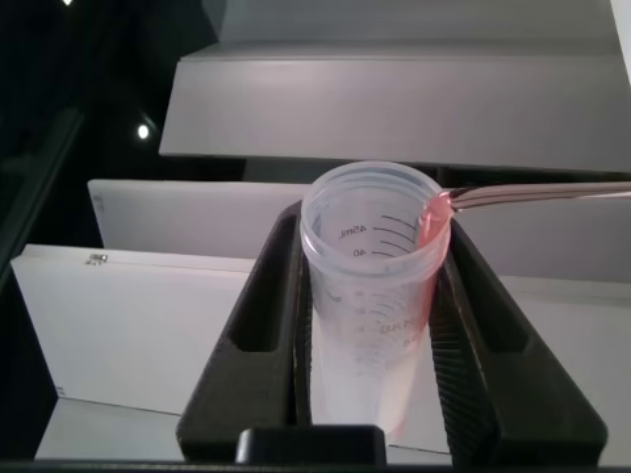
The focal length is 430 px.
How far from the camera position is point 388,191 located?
10.9 centimetres

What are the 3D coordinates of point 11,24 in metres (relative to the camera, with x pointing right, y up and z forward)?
(-1.260, 0.880, 1.768)

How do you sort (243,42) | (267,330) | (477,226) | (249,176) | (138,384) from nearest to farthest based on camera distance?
(267,330) → (477,226) → (138,384) → (249,176) → (243,42)

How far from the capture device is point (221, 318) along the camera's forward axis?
0.949 metres

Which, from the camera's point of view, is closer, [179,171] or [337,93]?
[337,93]

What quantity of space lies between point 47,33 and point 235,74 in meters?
1.017

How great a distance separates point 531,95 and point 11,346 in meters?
2.161

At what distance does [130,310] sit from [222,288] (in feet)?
0.878

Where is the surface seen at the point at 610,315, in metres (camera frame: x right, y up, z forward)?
(0.521, -0.140, 0.732)

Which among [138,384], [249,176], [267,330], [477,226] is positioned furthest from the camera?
[249,176]

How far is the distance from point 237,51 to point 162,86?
1.730 ft

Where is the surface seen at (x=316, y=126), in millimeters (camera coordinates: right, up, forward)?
(3, 392, 1519)

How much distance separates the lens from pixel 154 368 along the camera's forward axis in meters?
1.079

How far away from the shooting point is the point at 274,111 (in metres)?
1.560

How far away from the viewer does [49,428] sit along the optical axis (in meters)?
1.164

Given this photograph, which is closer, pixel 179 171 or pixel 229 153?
pixel 229 153

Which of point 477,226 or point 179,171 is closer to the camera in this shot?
point 477,226

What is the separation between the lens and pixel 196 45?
2.057m

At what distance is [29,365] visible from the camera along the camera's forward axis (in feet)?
5.603

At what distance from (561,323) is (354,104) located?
3.367 feet

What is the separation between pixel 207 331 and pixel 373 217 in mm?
929

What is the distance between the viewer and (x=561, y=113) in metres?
1.386

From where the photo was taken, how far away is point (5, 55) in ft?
6.046
